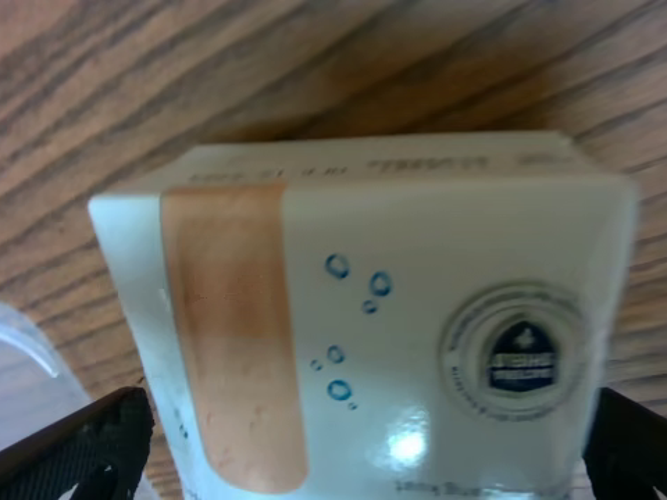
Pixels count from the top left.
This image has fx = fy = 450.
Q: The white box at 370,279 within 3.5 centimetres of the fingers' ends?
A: no
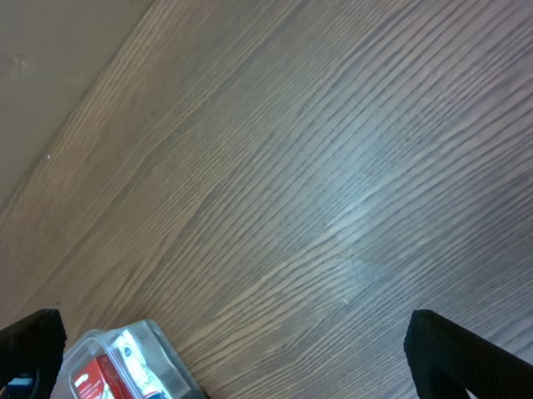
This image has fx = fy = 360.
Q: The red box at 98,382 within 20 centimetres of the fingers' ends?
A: no
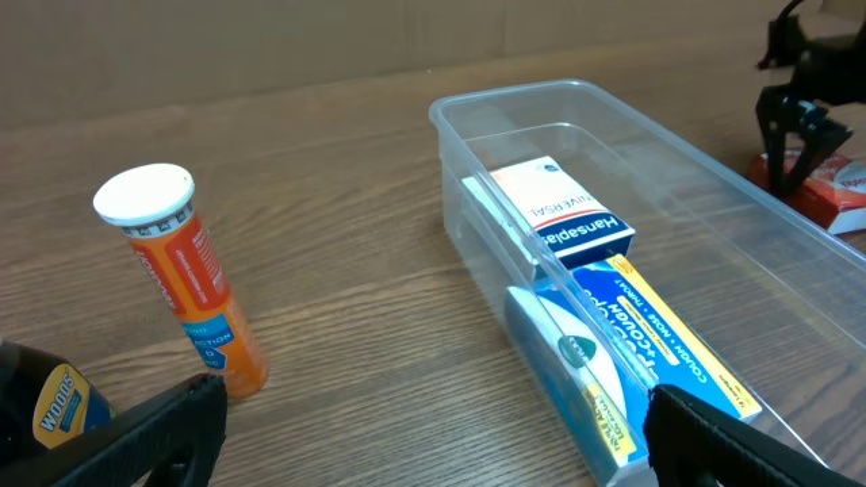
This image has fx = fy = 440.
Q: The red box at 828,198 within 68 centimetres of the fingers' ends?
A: yes
